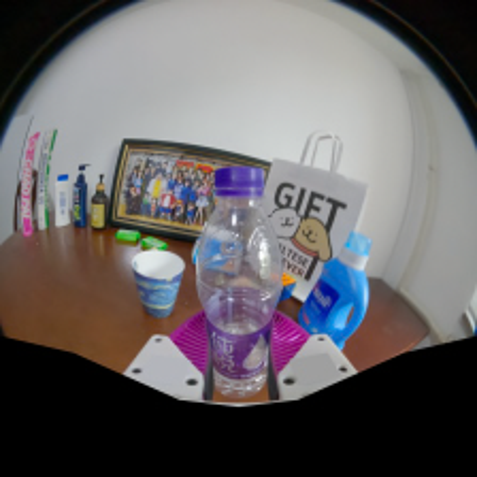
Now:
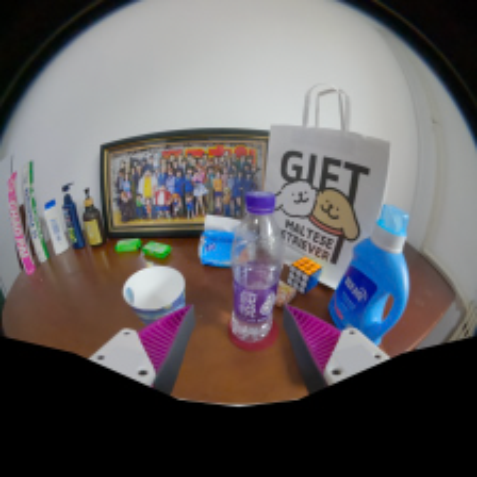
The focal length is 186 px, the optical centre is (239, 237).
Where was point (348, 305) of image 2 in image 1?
[314, 311]
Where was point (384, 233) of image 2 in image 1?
[349, 252]
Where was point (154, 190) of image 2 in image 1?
[162, 192]
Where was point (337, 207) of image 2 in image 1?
[316, 233]
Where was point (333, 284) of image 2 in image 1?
[303, 297]
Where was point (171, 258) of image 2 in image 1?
hidden
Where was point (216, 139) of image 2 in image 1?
[224, 161]
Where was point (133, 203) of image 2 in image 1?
[140, 199]
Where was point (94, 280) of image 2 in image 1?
[92, 256]
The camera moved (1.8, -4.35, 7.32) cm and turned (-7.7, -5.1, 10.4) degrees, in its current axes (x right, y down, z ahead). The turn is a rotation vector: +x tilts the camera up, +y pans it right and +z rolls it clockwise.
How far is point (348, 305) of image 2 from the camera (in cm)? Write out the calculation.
Match in image 1: (314, 311)
Lens distortion: too large to triangulate
Depth by eye ≈ 26.7 cm
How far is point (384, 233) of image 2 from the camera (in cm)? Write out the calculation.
Match in image 1: (349, 252)
Lens distortion: too large to triangulate
Depth by eye ≈ 20.2 cm
